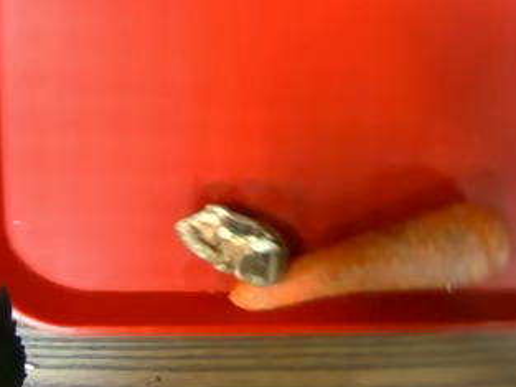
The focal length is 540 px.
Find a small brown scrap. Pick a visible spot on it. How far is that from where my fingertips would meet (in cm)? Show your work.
Where the fingertips would meet: at (272, 338), depth ≈ 9.5 cm
Small brown scrap: at (229, 242), depth ≈ 23.6 cm
Ahead = object depth - fingertip depth = 23.6 - 9.5 = 14.1 cm
Right of the fingertips ≈ -2.0 cm
Down from the fingertips ≈ 0.7 cm
Straight-line distance = √(ahead² + right² + down²) = √(14.1² + (-2.0)² + 0.7²) = 14.3 cm
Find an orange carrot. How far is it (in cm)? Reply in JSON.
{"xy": [384, 256], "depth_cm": 24.3}
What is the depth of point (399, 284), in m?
0.25
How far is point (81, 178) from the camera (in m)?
0.24
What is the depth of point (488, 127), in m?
0.26
